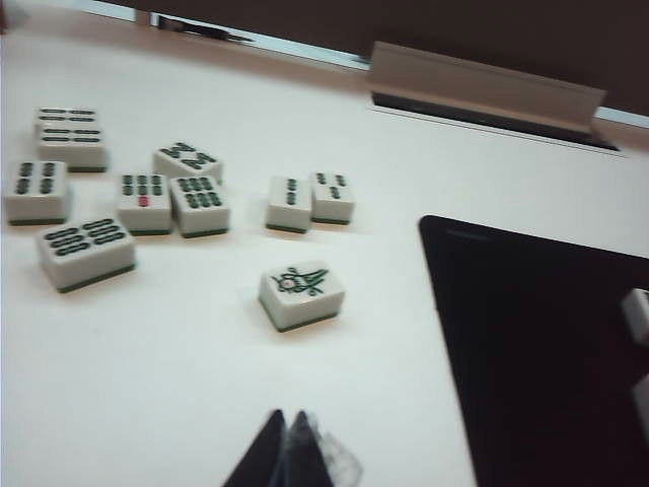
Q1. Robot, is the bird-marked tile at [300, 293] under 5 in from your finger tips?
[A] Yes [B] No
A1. [B] No

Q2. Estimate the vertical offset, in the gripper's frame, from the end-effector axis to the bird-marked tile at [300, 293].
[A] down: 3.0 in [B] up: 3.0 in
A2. [A] down: 3.0 in

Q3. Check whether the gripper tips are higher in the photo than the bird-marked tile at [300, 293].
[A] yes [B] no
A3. [B] no

